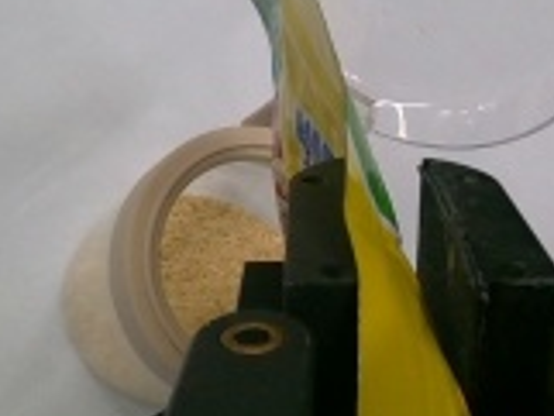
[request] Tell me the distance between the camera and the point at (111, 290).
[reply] 20.2 cm
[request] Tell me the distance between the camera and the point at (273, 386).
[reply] 6.9 cm
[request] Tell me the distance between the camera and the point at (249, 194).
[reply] 31.2 cm
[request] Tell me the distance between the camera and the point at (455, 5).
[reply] 18.8 cm
